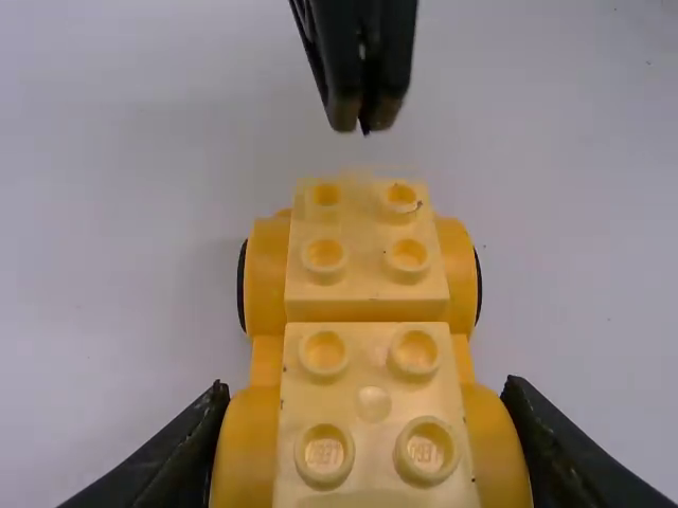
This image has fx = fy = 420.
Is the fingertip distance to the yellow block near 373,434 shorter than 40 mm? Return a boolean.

True

